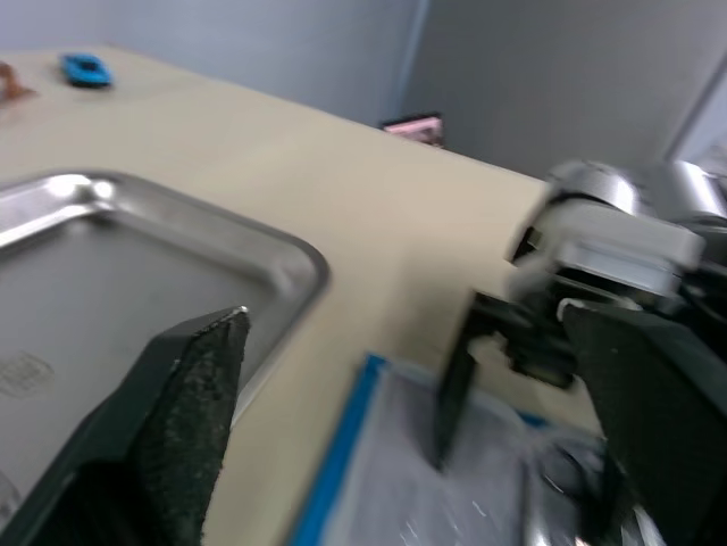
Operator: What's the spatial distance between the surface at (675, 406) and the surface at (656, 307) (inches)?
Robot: The real-world distance between the surface at (675, 406) and the surface at (656, 307) is approximately 5.4 inches.
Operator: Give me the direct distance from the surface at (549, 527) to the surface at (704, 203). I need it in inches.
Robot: Taking depth into account, the surface at (549, 527) and the surface at (704, 203) are 7.7 inches apart.
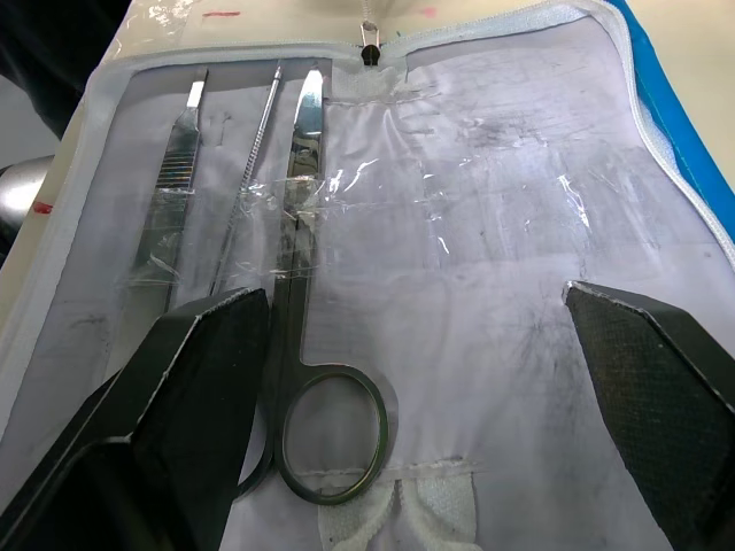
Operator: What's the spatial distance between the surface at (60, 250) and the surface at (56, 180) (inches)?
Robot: The real-world distance between the surface at (60, 250) and the surface at (56, 180) is approximately 1.1 inches.
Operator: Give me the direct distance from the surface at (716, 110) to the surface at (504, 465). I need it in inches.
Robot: Taking depth into account, the surface at (716, 110) and the surface at (504, 465) are 4.4 inches apart.
